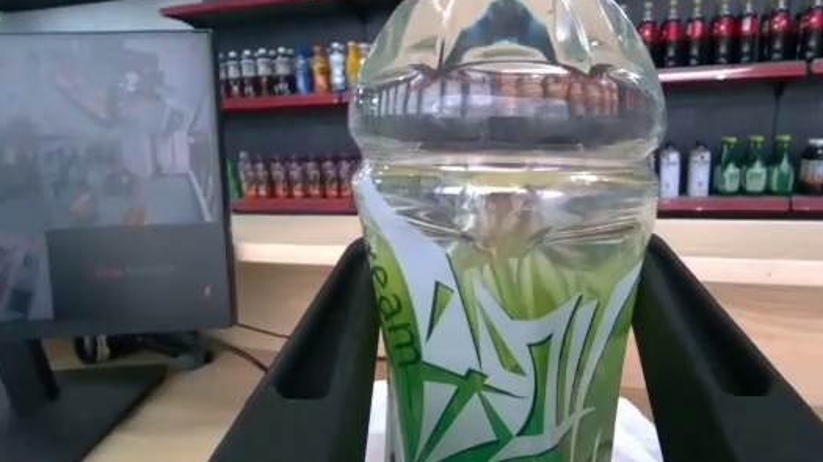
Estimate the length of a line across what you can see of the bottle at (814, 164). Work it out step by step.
Real span ≈ 18.0 cm
Endpoints: (810, 193), (818, 139)
Span in the image = √((818 - 810)² + (193 - 139)²) = 55 px
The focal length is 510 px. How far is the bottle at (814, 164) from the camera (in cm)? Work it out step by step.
Distance = focal length · real span / span in the image = 510 · 18.0 / 55 = 166.9 cm
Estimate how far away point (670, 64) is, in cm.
174.8
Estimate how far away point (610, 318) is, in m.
0.10
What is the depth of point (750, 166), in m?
1.74
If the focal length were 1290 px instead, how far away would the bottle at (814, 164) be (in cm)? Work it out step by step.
Distance = focal length · real span / span in the image = 1290 · 18.0 / 55 = 422.2 cm
